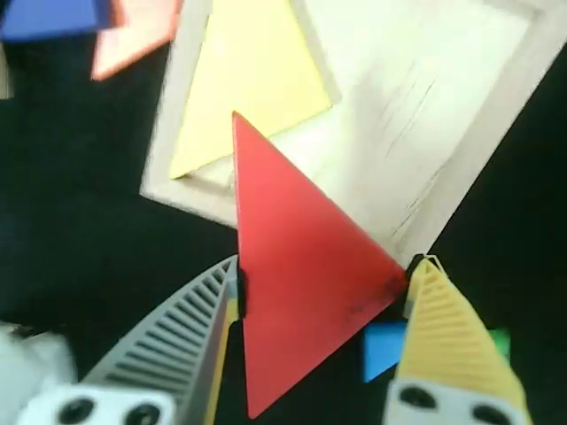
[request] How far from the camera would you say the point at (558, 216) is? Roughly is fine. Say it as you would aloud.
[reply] Seventeen centimetres
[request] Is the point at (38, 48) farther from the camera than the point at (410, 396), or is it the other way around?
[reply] The point at (38, 48)
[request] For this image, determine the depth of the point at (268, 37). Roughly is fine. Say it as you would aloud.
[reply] Fourteen centimetres
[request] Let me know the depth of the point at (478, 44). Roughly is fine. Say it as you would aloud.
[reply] Fourteen centimetres
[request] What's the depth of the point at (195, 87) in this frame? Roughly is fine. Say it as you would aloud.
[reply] Fifteen centimetres
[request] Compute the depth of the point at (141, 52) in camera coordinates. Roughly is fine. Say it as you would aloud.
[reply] Fifteen centimetres
